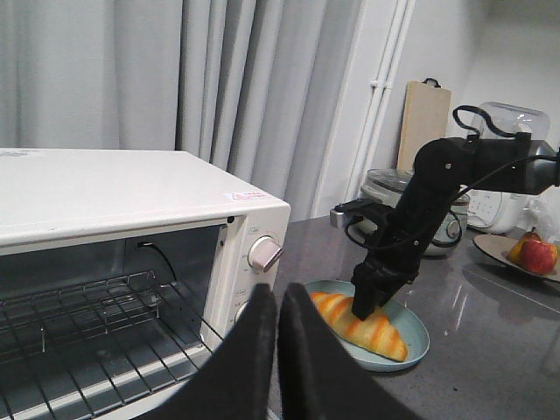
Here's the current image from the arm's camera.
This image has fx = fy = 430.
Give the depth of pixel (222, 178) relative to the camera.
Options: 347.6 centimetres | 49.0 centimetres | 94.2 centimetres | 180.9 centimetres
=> 49.0 centimetres
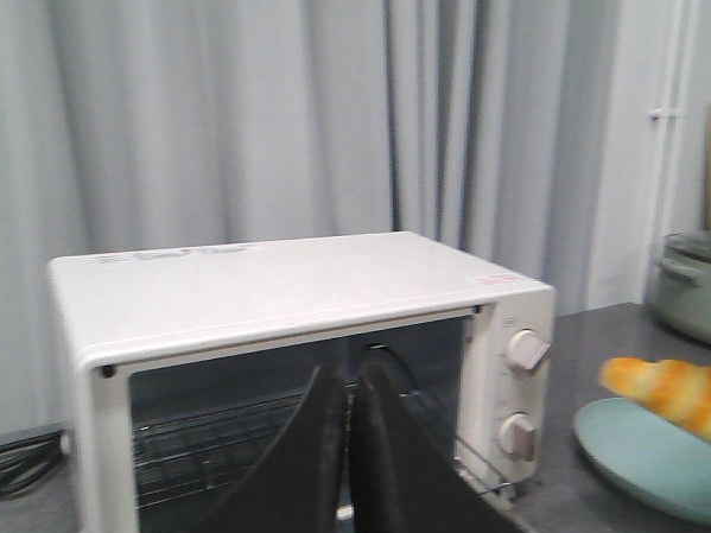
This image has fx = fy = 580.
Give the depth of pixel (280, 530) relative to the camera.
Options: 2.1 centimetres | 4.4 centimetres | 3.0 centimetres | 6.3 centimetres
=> 6.3 centimetres
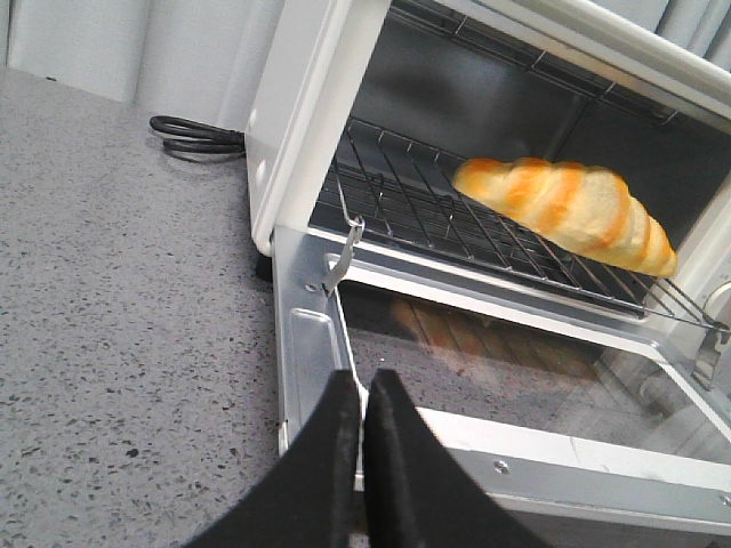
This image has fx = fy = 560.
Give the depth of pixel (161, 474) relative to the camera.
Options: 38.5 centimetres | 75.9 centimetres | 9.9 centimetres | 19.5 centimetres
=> 19.5 centimetres
